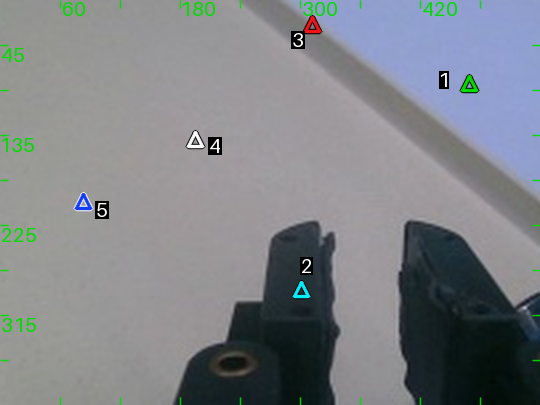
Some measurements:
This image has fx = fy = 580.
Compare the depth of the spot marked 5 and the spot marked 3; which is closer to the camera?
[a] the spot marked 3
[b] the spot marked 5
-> b
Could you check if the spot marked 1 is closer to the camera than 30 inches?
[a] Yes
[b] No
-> a
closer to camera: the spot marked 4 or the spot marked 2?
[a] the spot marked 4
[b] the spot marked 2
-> b
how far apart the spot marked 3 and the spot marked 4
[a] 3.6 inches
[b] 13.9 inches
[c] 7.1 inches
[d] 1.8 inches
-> a
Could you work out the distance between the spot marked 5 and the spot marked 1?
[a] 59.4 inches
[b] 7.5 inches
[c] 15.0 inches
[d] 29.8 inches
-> b
